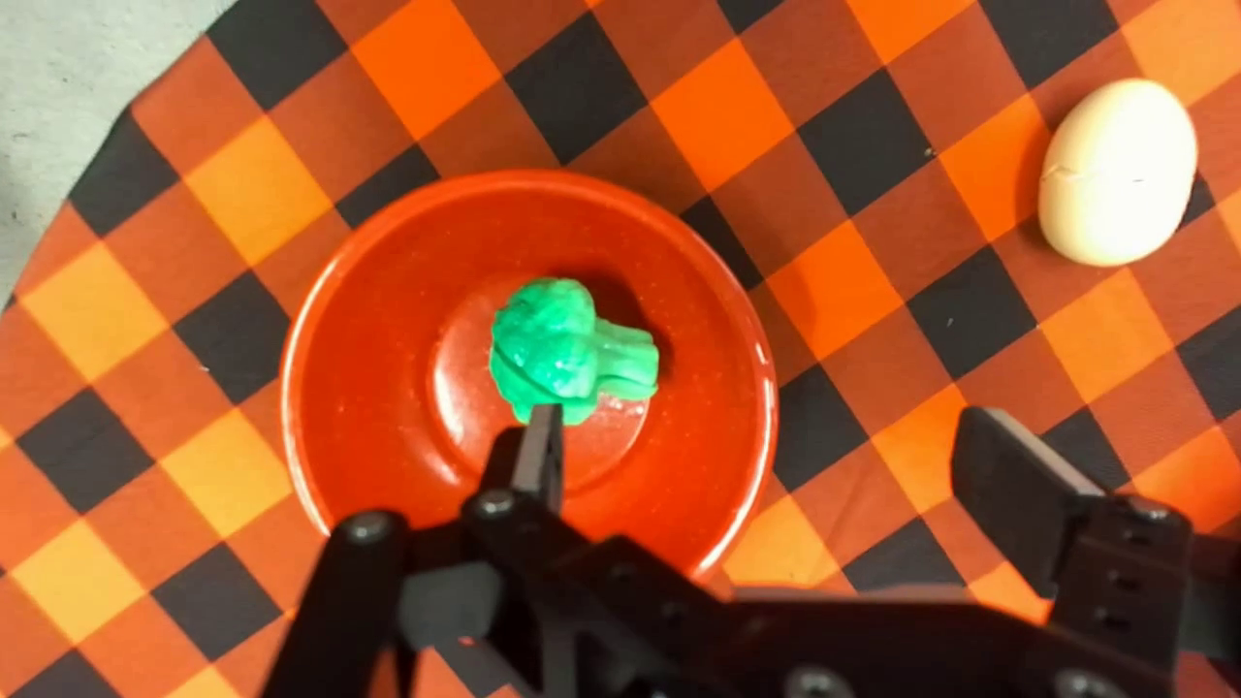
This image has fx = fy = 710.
If we want the egg at (1122, 151) and the green plastic broccoli less likely to touch, which way should the egg at (1122, 151) be nudged sideways in the picture, left or right?
right
Sweeping the egg at (1122, 151) away from the green plastic broccoli means moving it which way in the image, right or left?
right
Treating the image as a 2D array with row 0 at the bottom, is the egg at (1122, 151) in a lower-numbered row than the green plastic broccoli?
no
To centre the red bowl at (394, 410), which direction would be counterproductive to pan, left or right?
right
